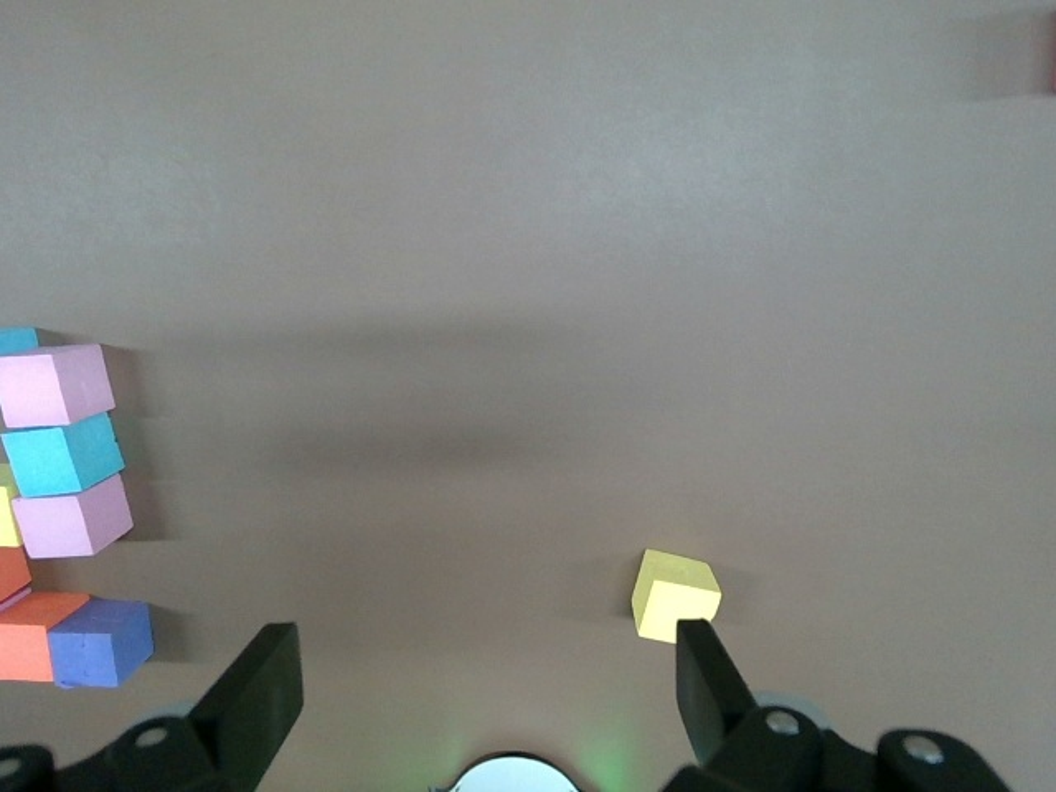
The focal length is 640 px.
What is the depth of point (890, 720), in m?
0.652
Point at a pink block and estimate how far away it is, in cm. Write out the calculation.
Pixel: (63, 527)
Edge pixels: (69, 496), (82, 554)
Size in the image = sqrt((82 - 69)^2 + (554 - 496)^2) = 59 px
Physical size ≈ 5.6 cm
Distance = focal length * physical size / size in the image = 640 * 5.6 / 59 = 60.7 cm
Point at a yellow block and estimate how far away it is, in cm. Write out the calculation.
Pixel: (677, 586)
Edge pixels: (665, 641), (686, 558)
Size in the image = sqrt((686 - 665)^2 + (641 - 558)^2) = 86 px
Physical size ≈ 7.9 cm
Distance = focal length * physical size / size in the image = 640 * 7.9 / 86 = 58.8 cm
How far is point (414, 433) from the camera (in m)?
0.599
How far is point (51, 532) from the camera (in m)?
0.576
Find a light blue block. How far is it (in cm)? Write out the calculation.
Pixel: (56, 461)
Edge pixels: (58, 428), (70, 491)
Size in the image = sqrt((70 - 58)^2 + (491 - 428)^2) = 64 px
Physical size ≈ 5.8 cm
Distance = focal length * physical size / size in the image = 640 * 5.8 / 64 = 58.0 cm
